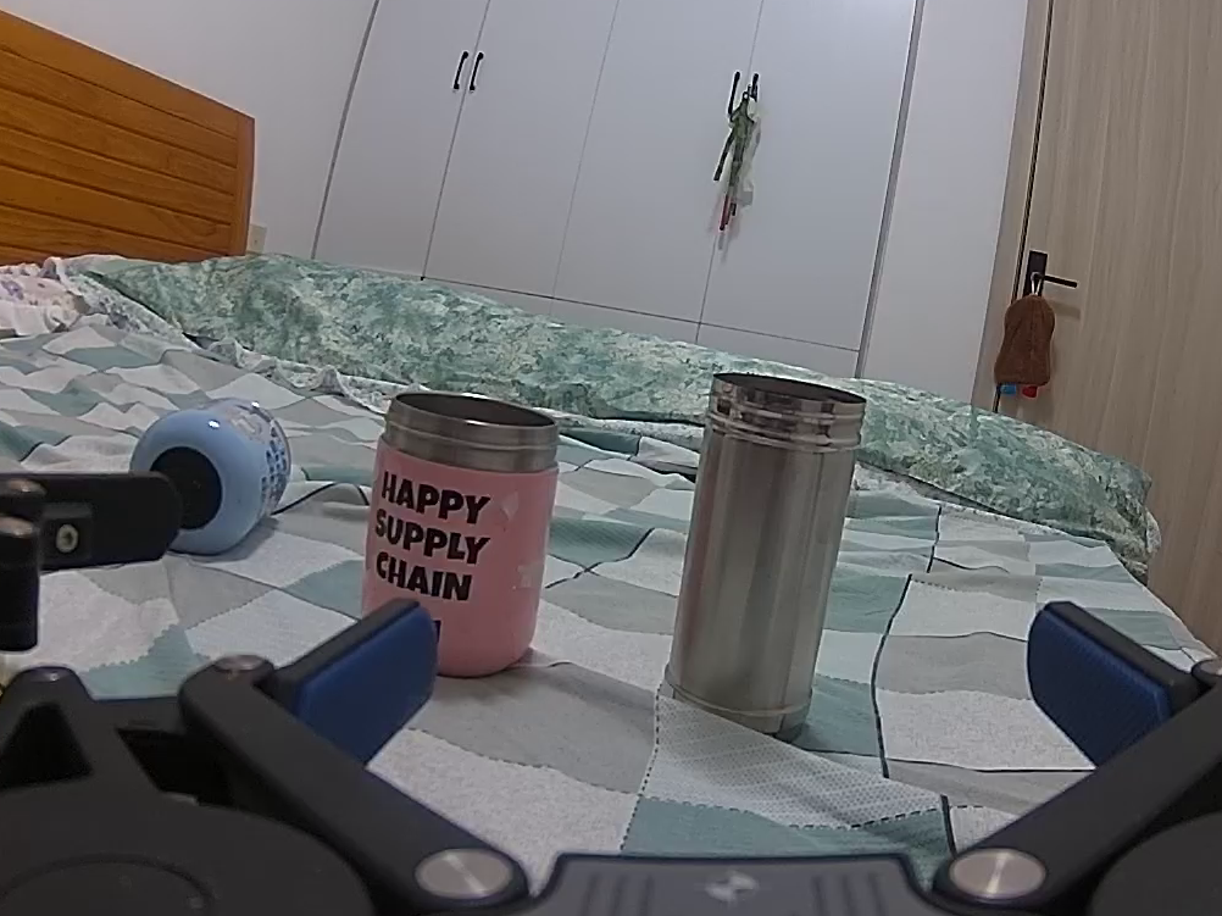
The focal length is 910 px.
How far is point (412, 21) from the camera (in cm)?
257.6
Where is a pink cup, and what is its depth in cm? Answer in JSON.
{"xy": [465, 468], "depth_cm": 35.2}
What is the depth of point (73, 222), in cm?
155.7
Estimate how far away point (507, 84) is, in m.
2.501
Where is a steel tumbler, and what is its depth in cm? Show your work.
Position in the image: (777, 462)
Edge pixels: (688, 540), (833, 566)
Apparent span = sqrt((833 - 688)^2 + (566 - 540)^2) = 147 px
Real span ≈ 5.9 cm
Distance from the camera = focal length * real span / apparent span = 910 * 5.9 / 147 = 36.5 cm
